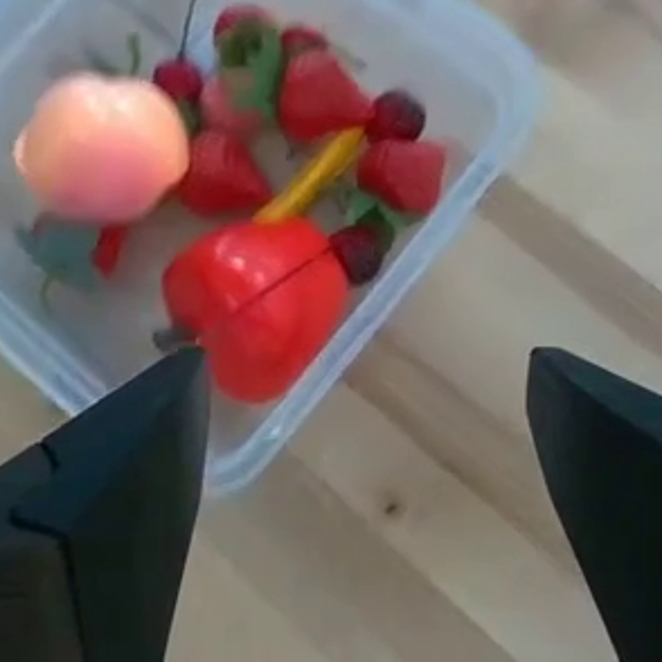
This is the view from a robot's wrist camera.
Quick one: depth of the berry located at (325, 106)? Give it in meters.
That's 0.259 m.
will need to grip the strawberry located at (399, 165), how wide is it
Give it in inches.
Best guess: 1.2 in.
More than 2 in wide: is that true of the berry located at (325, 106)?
no
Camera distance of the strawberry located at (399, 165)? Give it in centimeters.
25.6 cm from the camera.
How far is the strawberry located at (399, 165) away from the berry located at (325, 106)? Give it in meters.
Best guess: 0.033 m.
